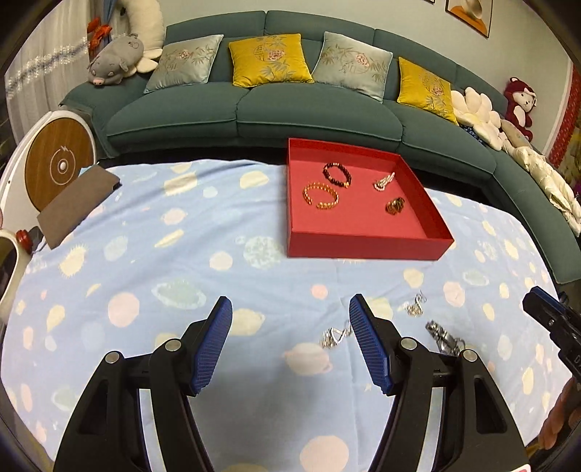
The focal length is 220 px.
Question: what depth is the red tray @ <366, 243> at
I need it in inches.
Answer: about 10.3 in

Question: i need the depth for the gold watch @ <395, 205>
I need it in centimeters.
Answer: about 35.8 cm

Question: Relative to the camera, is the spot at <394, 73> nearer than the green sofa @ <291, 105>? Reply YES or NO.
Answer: NO

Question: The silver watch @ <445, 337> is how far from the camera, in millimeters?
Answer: about 218 mm

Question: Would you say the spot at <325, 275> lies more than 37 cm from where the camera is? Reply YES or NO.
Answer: NO

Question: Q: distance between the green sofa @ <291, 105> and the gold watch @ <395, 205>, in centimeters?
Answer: about 66.8 cm

